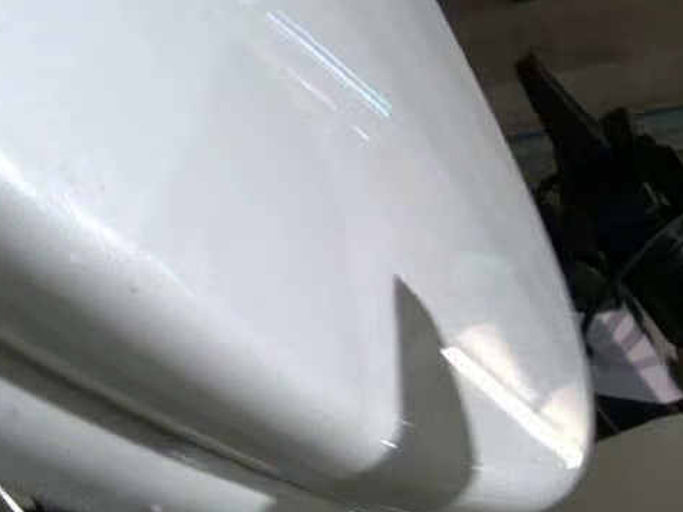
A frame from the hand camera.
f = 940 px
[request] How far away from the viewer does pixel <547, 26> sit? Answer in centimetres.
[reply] About 156.3 cm.
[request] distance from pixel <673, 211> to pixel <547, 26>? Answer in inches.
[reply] About 43.3 in.
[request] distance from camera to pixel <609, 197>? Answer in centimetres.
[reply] About 54.0 cm.
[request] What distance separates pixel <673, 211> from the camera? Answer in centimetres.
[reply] About 53.1 cm.
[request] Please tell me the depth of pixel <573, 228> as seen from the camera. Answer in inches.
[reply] About 21.9 in.
